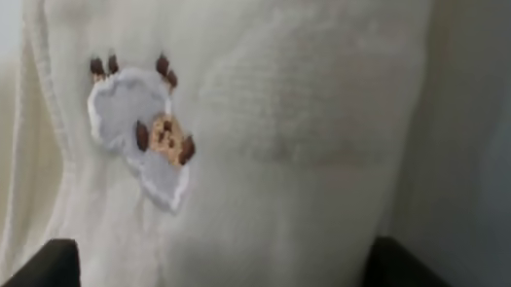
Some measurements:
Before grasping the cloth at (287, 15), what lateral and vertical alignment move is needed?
Go 13 millimetres right and 49 millimetres up.
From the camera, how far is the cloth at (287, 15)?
The camera is 104 millimetres from the cloth at (287, 15).
